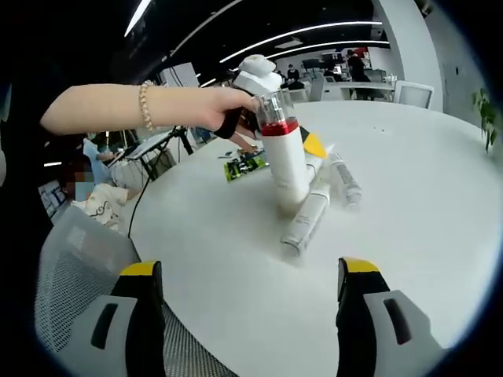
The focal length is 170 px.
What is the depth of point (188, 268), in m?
0.209
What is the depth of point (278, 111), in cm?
16.4
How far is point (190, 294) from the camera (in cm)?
17.2
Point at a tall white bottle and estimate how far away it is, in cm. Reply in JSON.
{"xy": [278, 125], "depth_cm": 16.8}
